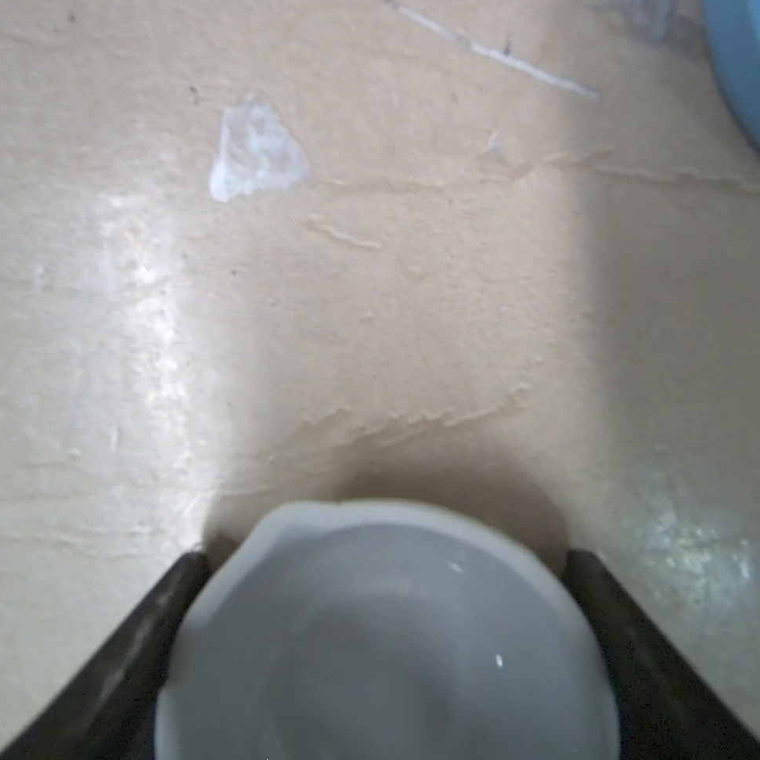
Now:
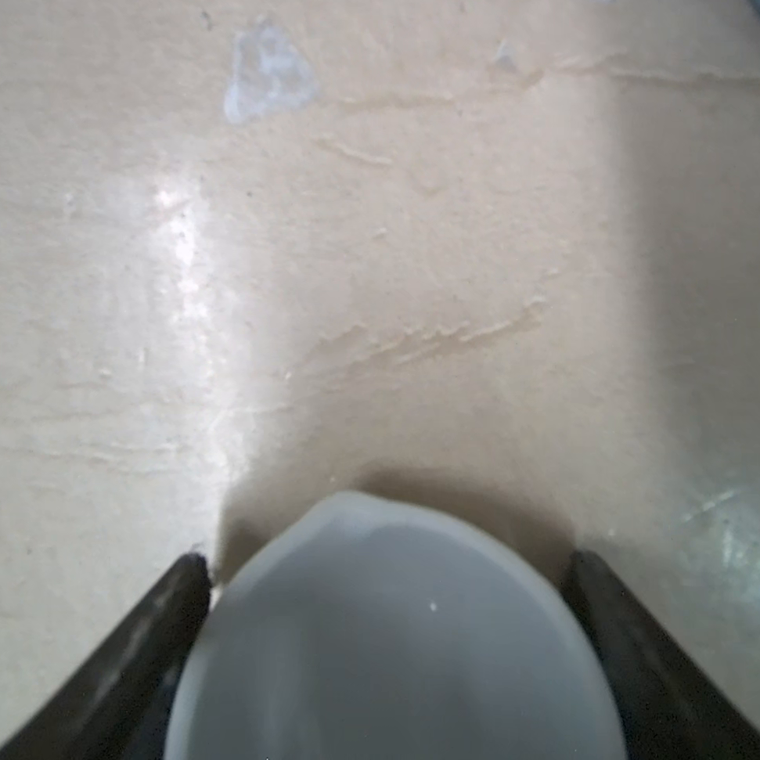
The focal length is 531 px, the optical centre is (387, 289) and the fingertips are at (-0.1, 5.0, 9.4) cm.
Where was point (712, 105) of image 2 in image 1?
[691, 204]
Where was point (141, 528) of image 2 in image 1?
[109, 615]
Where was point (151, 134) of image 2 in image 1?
[131, 207]
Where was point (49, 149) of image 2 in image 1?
[20, 218]
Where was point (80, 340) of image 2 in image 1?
[48, 418]
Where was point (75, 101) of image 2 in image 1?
[50, 169]
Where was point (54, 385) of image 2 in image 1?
[17, 465]
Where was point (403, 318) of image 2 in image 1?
[389, 402]
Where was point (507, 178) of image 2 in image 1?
[495, 266]
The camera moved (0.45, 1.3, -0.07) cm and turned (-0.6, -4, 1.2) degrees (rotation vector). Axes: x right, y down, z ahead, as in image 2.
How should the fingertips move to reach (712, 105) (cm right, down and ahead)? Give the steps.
Same point in image 1: (691, 204)
Lens distortion: small
Corrected for the turn = (691, 204) rotated by (0.6, 4, -1.2) degrees = (741, 187)
Parallax in y = 187 − 105 = 82 px
Pixels from centre = 187 − 289 = -102 px
Depth = (focal length × move down − pixels from centre × move ahead) ÷ parallax = (531 × 1.3 − (-102) × (-0.07)) ÷ 82 = (690.3 − 7.14) ÷ 82 = 683.16 ÷ 82 = 8.3 cm
Right of the camera ≈ 5.1 cm
Down from the camera ≈ -2.7 cm
From the fingertips = (right, down, depth) − fingertips = (5.1, -2.7, 8.3) − (-0.1, 5.0, 9.4) = (5.2, -7.7, -1.1) cm
Would closing now pinch that exact spot? no
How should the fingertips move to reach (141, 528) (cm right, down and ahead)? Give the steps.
Same point in image 1: (109, 615)
Lens distortion: small
Corrected for the turn = (109, 615) rotated by (0.6, 4, -1.2) degrees = (163, 602)
Parallax in y = 602 − 528 = 74 px
Pixels from centre = 602 − 289 = 313 px
Depth = (focal length × move down − pixels from centre × move ahead) ÷ parallax = (531 × 1.3 − 313 × (-0.07)) ÷ 74 = (690.3 − (-21.91)) ÷ 74 = 712.21 ÷ 74 = 9.6 cm
Right of the camera ≈ -4.5 cm
Down from the camera ≈ 4.1 cm
From the fingertips = (right, down, depth) − fingertips = (-4.5, 4.1, 9.6) − (-0.1, 5.0, 9.4) = (-4.4, -0.9, 0.2) cm
Would closing now pinch that exact spot? maybe
